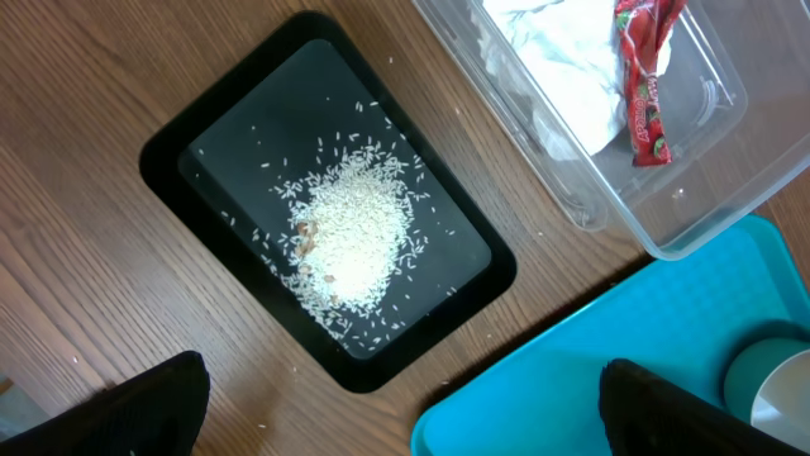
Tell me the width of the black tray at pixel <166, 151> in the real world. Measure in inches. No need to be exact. 8 in
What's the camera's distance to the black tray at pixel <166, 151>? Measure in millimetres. 340 mm
